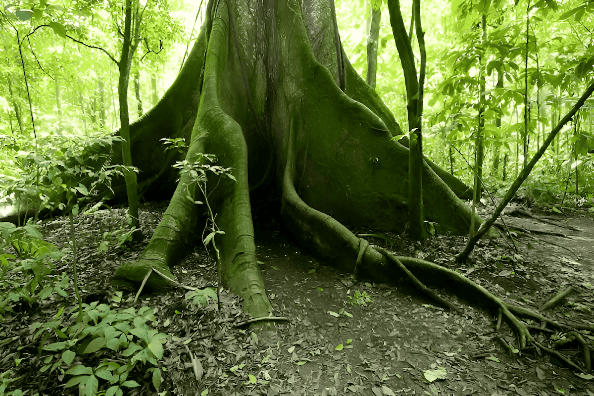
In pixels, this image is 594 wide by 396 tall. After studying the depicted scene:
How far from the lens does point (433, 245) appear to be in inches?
144

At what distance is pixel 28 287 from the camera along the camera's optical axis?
2.27 m

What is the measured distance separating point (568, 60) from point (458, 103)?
89 centimetres

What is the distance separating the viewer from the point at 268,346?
2256mm

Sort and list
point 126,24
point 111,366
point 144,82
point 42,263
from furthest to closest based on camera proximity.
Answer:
point 144,82
point 126,24
point 42,263
point 111,366

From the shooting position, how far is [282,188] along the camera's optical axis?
4105 millimetres

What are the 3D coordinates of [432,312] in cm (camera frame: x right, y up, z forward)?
(124, -105, 270)

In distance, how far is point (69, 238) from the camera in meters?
4.06

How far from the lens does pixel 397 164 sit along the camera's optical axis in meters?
3.99

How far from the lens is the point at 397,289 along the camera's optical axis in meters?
3.02

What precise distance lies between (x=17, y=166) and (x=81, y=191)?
3440mm

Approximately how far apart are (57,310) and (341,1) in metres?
11.5

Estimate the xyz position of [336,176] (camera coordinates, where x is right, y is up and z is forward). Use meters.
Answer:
(0.55, 0.29, 4.11)

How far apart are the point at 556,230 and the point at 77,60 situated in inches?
456

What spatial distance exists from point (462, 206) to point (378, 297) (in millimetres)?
1937

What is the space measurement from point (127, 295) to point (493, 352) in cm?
304

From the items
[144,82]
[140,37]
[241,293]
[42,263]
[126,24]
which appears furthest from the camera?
[144,82]

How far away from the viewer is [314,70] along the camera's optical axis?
4293 mm

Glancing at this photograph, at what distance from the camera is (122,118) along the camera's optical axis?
3695 millimetres

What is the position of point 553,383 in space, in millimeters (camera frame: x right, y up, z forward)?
(1683, -1221, 1935)

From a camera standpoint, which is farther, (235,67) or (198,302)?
(235,67)

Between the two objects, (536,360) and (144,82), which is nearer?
(536,360)
